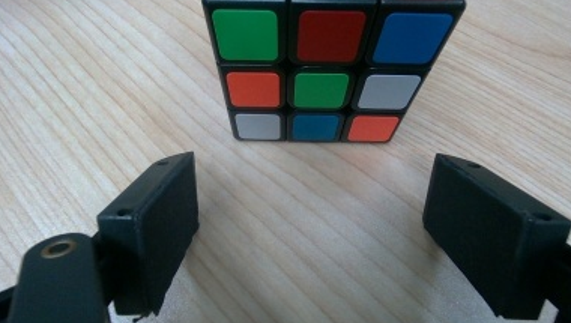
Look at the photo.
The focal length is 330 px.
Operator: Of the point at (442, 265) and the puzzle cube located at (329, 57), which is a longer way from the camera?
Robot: the point at (442, 265)
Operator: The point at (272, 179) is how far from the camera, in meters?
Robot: 0.110 m
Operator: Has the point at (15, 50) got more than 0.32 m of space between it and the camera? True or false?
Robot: false
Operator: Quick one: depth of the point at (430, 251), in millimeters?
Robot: 99 mm
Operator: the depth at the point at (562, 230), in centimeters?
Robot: 5.8 cm
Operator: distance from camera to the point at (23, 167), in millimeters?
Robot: 111 mm
